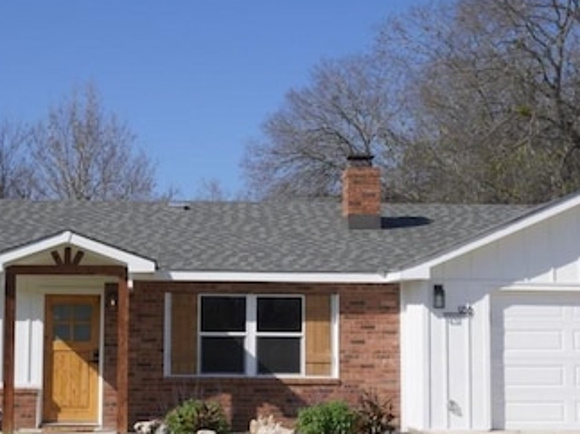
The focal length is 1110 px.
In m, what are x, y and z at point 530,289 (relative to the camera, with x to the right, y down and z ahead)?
(3.73, 1.13, 17.67)

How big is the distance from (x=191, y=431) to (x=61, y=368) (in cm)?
308

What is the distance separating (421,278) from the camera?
1720 centimetres

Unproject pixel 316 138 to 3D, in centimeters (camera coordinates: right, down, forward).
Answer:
(96, -280, 4016)

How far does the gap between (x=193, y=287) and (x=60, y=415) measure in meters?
3.01

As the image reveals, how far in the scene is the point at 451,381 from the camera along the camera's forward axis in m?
17.3

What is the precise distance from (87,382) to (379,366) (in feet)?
15.7

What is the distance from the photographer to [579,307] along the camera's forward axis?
701 inches

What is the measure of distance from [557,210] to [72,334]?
796 cm

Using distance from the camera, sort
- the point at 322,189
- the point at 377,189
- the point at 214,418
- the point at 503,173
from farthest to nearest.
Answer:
the point at 322,189
the point at 503,173
the point at 377,189
the point at 214,418

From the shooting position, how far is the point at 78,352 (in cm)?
1805

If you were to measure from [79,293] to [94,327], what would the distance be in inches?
24.1

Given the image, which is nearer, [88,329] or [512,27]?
[88,329]

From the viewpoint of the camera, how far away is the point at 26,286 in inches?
703

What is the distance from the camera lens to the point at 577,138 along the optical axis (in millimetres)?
33588

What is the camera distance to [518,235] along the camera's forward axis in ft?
58.0

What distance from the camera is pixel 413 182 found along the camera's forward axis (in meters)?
36.5

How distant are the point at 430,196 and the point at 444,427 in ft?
62.2

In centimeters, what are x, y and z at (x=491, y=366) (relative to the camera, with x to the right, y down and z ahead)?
(308, 231, 1743)

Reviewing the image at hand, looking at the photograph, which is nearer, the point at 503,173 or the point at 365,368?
the point at 365,368

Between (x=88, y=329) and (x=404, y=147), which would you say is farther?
(x=404, y=147)

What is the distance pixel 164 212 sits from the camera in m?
21.5

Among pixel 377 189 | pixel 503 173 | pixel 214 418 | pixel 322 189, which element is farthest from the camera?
pixel 322 189
